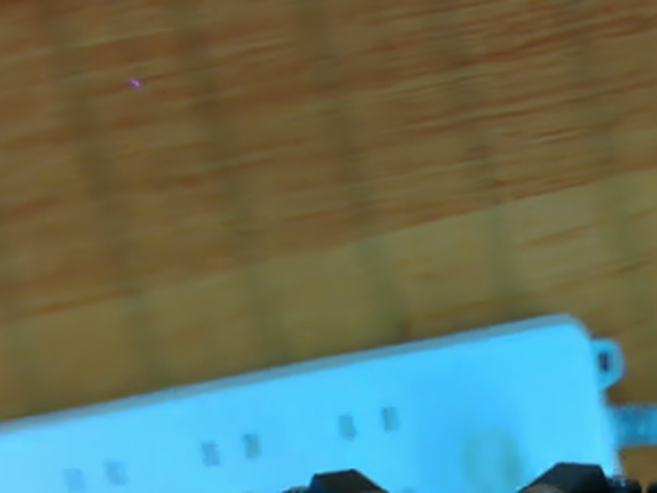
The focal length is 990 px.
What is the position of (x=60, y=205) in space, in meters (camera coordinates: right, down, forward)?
(-0.084, -0.013, 0.331)

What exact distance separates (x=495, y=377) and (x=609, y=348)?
0.140 feet

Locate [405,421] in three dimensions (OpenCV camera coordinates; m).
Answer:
(0.022, 0.051, 0.291)

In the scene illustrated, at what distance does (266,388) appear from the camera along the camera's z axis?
11.72 inches

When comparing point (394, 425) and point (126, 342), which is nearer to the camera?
point (394, 425)

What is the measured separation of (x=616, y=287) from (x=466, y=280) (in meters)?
0.05

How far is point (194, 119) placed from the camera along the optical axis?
32.2 centimetres

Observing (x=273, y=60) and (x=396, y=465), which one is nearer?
(x=396, y=465)

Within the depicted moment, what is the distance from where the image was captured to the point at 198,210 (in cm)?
32.4

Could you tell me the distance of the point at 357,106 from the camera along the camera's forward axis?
1.028 feet

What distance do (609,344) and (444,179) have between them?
73 mm

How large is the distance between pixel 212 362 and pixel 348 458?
0.196 ft

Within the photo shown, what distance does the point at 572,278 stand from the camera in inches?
12.08

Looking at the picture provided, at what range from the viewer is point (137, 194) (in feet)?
1.07

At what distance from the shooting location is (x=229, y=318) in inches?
12.83

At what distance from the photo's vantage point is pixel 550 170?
1.001ft

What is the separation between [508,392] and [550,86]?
0.10m

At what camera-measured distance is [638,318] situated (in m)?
0.30

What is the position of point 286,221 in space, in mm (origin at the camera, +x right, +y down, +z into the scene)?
(-13, -8, 320)

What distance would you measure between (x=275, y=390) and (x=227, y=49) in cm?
10.7

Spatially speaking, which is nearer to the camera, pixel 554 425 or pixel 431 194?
pixel 554 425
